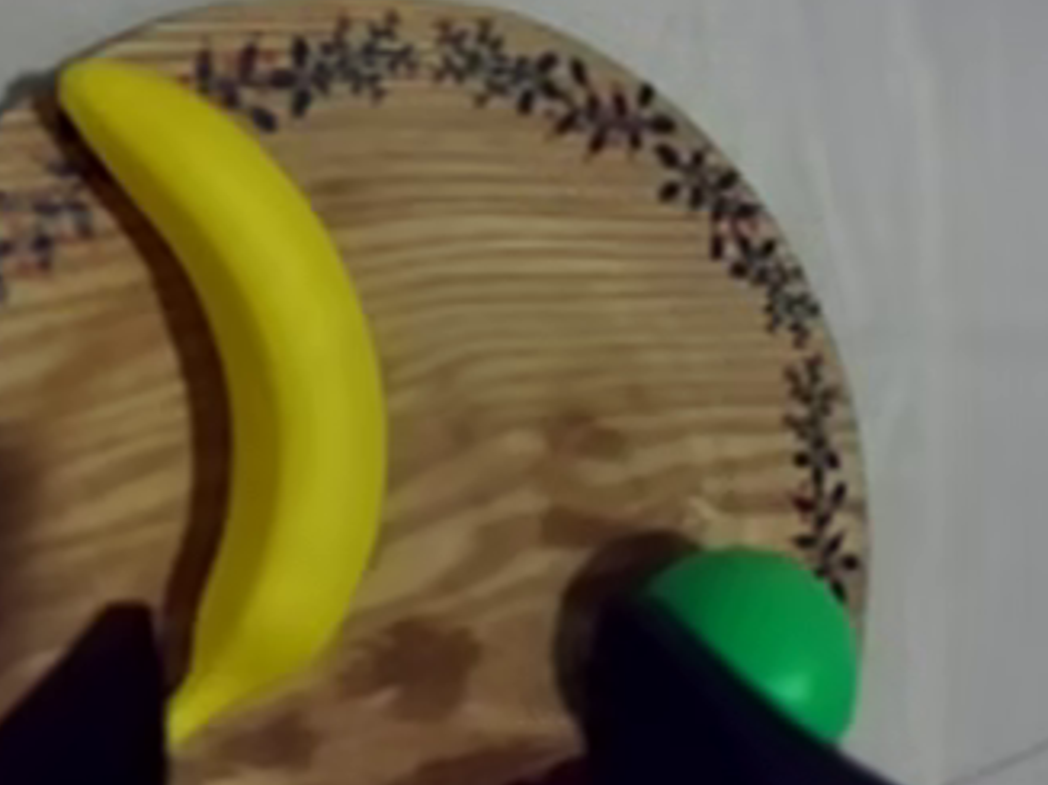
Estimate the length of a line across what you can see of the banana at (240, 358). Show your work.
Actual size: about 13.2 cm
Opposite edges: (196, 97), (294, 672)
Size in pixels = sqrt((294 - 196)^2 + (672 - 97)^2) = 583 px
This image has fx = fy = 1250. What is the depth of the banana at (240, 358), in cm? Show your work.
Depth = focal length * actual size / size in pixels = 1250 * 13.2 / 583 = 28.3 cm
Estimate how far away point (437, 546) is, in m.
0.328
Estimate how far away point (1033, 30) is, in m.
0.460
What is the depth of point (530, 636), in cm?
34.0
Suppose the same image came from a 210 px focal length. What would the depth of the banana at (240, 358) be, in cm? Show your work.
Depth = focal length * actual size / size in pixels = 210 * 13.2 / 583 = 4.8 cm
